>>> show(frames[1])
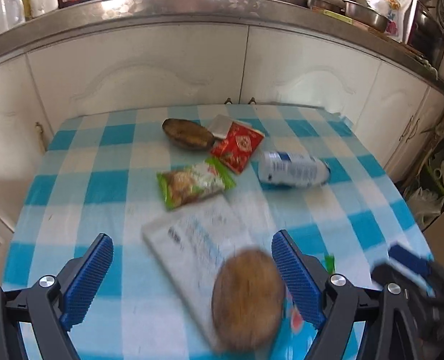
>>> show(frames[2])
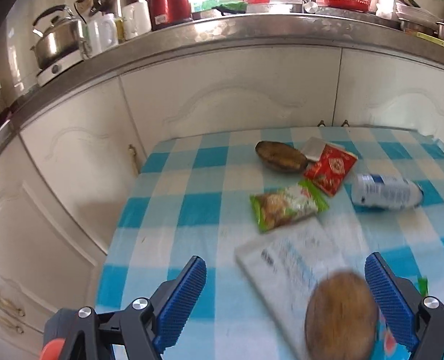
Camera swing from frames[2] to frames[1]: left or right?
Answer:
right
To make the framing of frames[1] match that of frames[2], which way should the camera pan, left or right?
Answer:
left
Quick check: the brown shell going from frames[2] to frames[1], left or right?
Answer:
left
